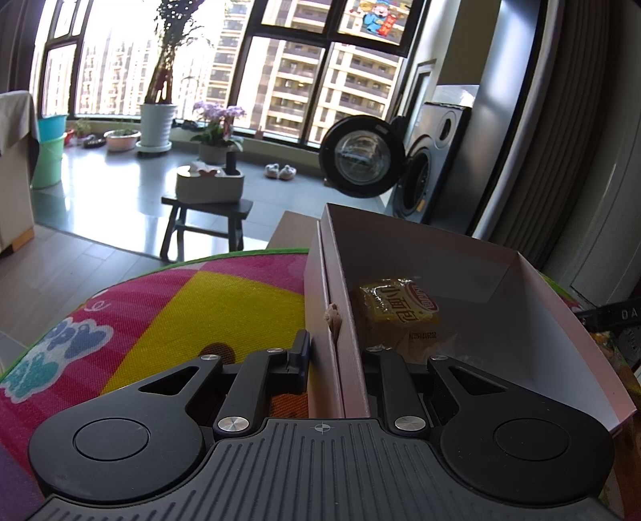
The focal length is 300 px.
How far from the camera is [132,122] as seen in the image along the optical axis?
222.6cm

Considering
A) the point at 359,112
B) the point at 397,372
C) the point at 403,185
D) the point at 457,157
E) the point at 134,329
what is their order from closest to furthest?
the point at 397,372, the point at 134,329, the point at 457,157, the point at 403,185, the point at 359,112

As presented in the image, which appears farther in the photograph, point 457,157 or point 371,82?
point 371,82

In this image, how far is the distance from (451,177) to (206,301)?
3.840 ft

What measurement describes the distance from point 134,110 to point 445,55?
2755mm

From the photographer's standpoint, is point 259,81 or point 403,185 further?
point 259,81

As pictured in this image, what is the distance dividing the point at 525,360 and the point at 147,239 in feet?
4.348

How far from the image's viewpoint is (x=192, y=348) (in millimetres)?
158

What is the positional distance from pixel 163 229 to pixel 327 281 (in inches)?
51.61

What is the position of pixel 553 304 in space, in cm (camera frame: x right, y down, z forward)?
(18.6, 3.3, 18.8)

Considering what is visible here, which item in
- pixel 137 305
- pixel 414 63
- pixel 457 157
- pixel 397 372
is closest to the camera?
pixel 397 372

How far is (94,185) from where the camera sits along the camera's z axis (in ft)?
4.643

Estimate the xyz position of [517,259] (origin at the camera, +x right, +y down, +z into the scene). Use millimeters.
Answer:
(181, -4, 236)

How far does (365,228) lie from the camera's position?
0.216 metres

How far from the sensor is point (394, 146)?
5.327ft

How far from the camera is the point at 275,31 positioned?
1.926 meters

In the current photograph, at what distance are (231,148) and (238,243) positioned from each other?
1350mm

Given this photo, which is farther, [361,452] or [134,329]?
[134,329]

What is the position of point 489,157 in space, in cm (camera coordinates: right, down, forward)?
(55.9, -35.6, 84.5)

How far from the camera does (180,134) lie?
2245mm

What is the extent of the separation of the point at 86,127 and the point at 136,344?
3367 mm

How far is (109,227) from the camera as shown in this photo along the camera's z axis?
3.679ft

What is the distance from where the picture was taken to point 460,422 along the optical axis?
0.056 metres
